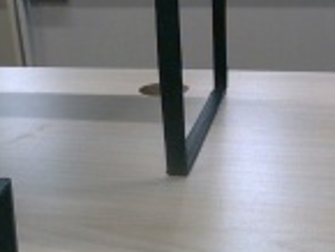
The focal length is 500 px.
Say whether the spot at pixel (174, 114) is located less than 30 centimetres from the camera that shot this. No.
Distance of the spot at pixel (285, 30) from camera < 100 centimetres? No.
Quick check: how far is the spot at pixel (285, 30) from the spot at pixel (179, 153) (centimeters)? Around 124.7 centimetres.
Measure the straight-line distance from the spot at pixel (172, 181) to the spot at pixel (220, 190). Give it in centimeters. Around 3.9 centimetres.
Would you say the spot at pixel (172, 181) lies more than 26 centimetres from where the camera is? Yes.
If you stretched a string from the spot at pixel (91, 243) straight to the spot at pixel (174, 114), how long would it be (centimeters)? Around 11.2 centimetres.
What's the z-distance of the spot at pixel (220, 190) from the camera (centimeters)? Around 35.5 centimetres.
